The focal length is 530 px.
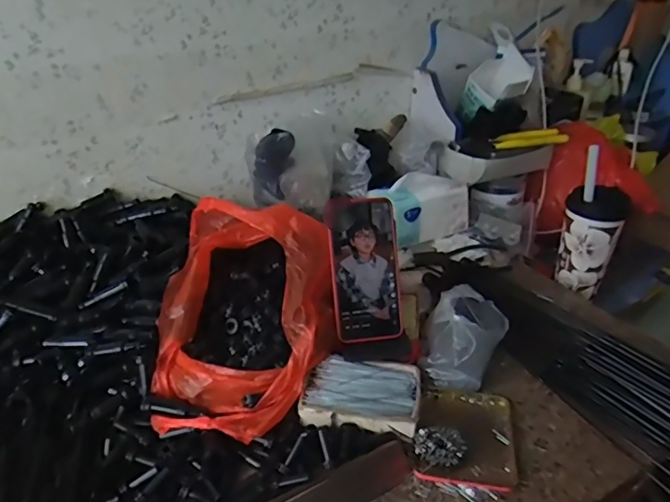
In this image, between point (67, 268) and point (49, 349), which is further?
point (67, 268)

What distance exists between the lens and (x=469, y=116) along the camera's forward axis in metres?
1.026

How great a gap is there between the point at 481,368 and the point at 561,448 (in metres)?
0.115

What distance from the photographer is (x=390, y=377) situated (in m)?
0.600

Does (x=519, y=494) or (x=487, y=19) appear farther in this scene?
(x=487, y=19)

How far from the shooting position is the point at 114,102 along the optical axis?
749mm

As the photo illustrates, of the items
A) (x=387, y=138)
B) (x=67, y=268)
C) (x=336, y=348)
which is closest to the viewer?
(x=336, y=348)

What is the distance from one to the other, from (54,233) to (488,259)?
64.9cm

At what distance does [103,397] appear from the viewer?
59.0cm

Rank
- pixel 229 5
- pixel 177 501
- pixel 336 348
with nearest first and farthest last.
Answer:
pixel 177 501 < pixel 336 348 < pixel 229 5

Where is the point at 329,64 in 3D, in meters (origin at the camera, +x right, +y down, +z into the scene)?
(-0.009, -0.314, 0.887)

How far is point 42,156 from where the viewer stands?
73.9 centimetres

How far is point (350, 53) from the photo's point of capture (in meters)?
0.897

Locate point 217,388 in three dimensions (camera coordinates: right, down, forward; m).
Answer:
(-0.122, 0.143, 0.551)

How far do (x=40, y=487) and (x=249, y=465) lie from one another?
0.618 feet

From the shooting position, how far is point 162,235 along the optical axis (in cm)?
74.3

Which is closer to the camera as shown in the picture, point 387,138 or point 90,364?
point 90,364

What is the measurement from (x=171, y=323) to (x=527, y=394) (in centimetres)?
41.6

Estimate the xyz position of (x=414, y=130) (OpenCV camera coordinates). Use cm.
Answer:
(13.6, -20.6, 90.6)

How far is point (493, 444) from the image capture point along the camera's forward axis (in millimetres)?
563

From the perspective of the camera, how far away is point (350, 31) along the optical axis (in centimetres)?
87.8

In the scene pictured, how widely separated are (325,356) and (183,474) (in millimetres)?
190

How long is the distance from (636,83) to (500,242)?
605 mm
